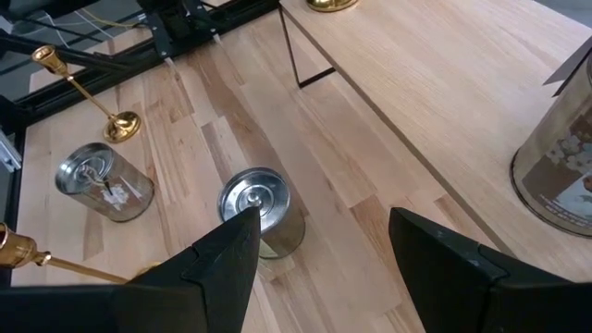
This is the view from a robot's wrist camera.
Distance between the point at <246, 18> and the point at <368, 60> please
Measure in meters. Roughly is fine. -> 0.44 m
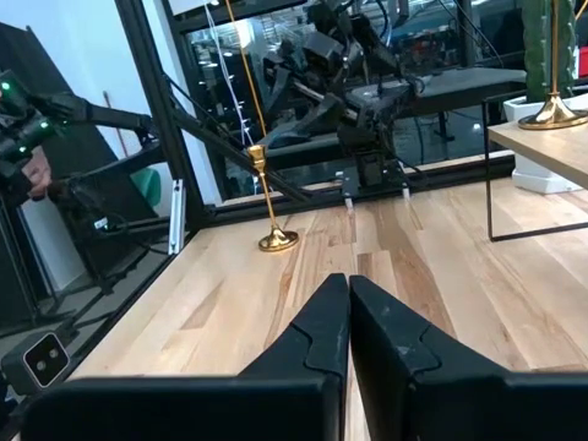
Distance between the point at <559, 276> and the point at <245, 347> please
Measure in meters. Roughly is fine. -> 0.33 m
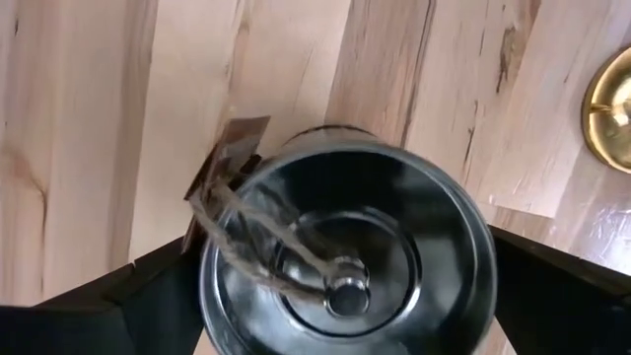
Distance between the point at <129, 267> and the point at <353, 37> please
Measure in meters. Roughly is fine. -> 0.14 m
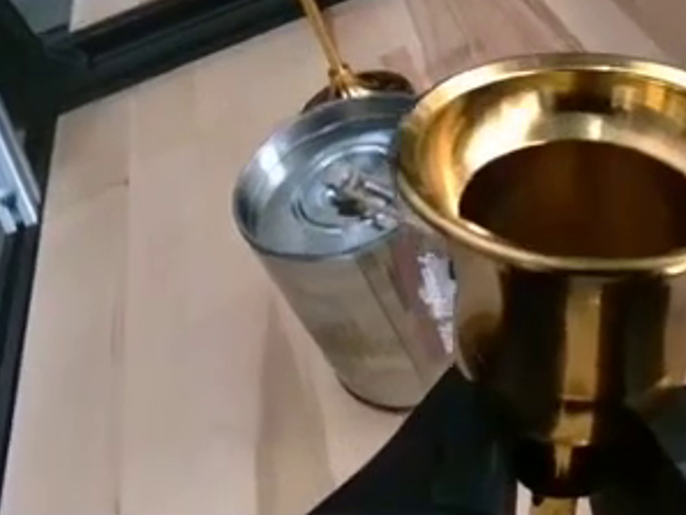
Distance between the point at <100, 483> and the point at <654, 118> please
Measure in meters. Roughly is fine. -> 0.29 m
